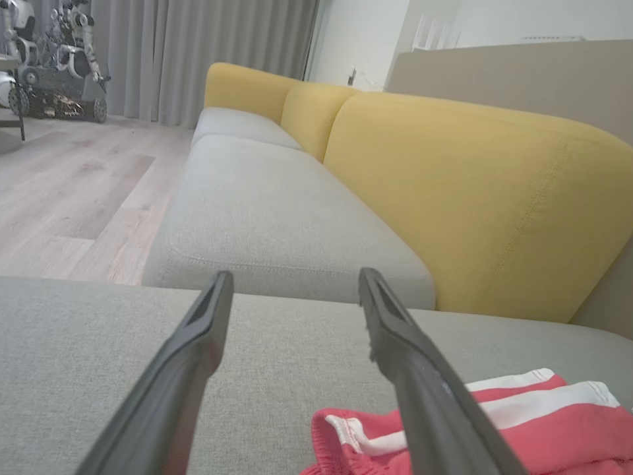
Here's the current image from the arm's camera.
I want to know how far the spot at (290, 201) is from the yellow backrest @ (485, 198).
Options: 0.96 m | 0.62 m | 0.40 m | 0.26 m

0.40 m

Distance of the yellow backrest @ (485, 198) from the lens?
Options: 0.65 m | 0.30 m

0.65 m

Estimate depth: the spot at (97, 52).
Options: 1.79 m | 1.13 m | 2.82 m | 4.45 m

2.82 m

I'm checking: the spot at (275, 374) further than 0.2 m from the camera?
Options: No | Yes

Yes

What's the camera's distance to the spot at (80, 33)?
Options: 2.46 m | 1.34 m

2.46 m

